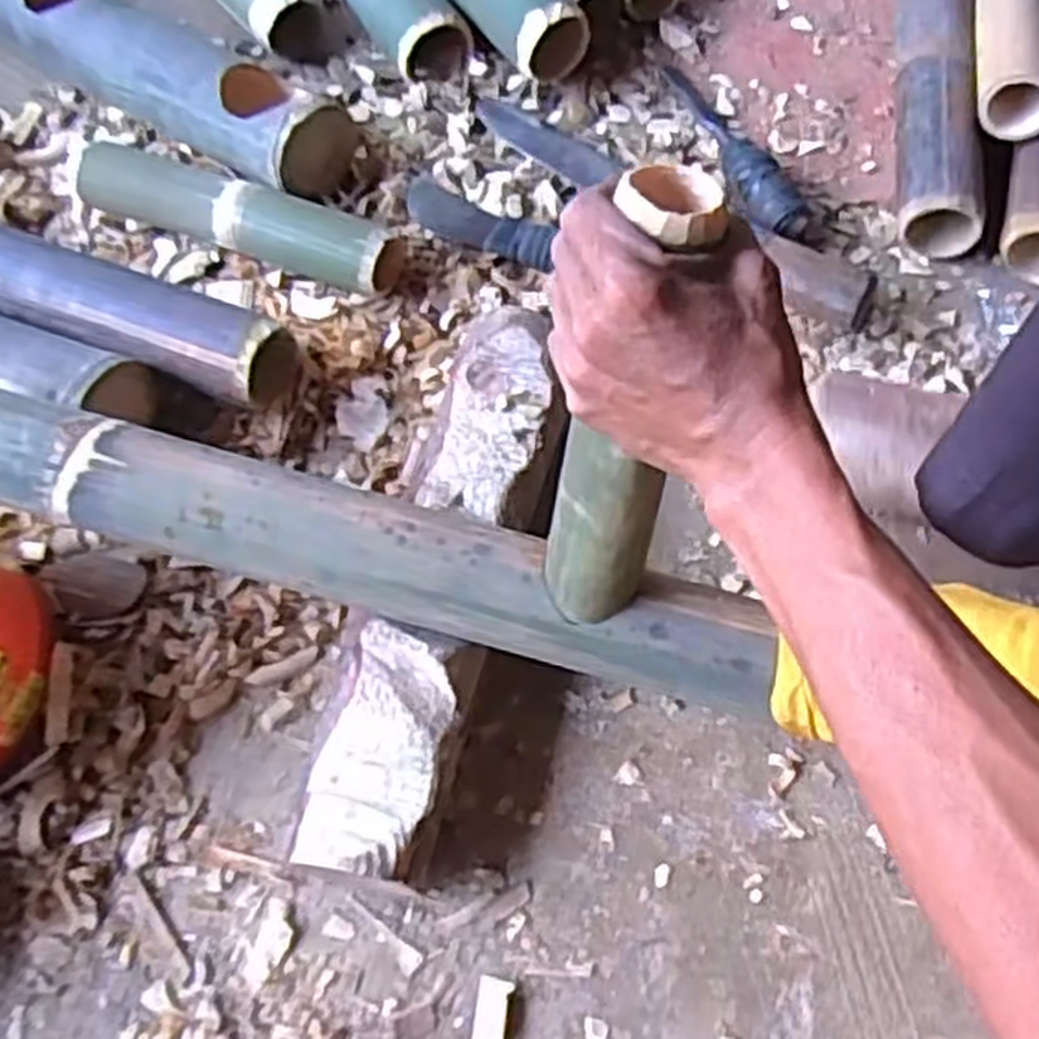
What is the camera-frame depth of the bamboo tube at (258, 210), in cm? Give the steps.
Opposite edges: (74, 165), (401, 272)
Physical span across the view ≈ 22.6 cm
Apparent span = √((401 − 74)² + (272 − 165)²) = 344 px
Focal length ≈ 1030 px
Depth = focal length × physical span ÷ apparent span = 1030 × 22.6 ÷ 344 = 67.7 cm
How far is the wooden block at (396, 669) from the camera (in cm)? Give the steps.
Opposite edges: (538, 316), (345, 873)
Physical span across the view ≈ 31.7 cm
Apparent span = √((538 − 345)² + (873 − 316)²) = 589 px
Depth = focal length × physical span ÷ apparent span = 1030 × 31.7 ÷ 589 = 55.4 cm
